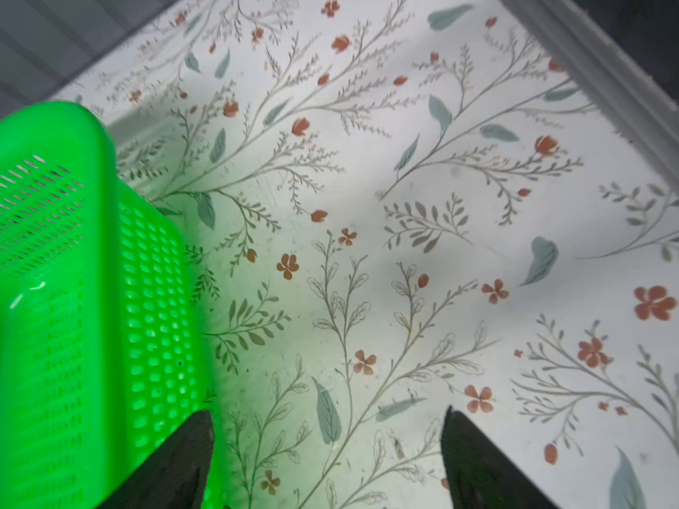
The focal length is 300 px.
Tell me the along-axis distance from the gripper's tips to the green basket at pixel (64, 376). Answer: 0.116 metres.
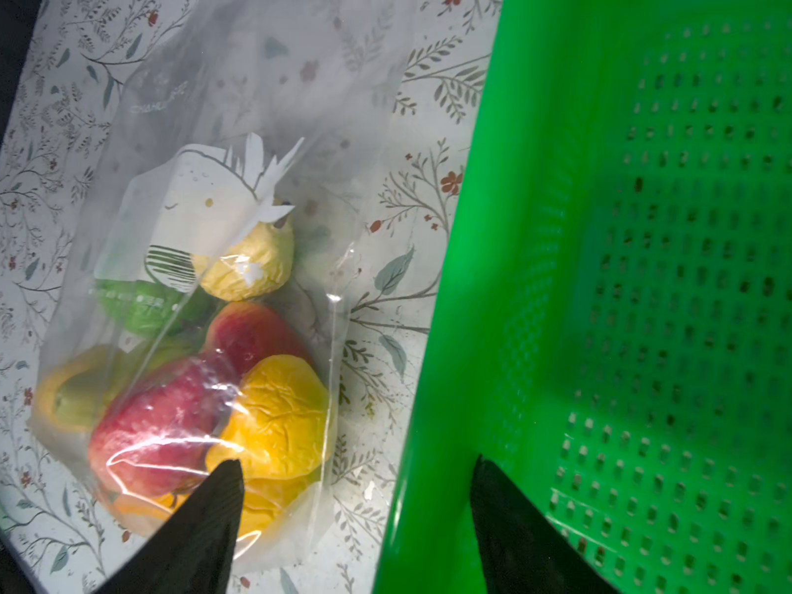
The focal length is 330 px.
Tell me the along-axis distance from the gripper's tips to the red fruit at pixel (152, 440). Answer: 0.041 metres.
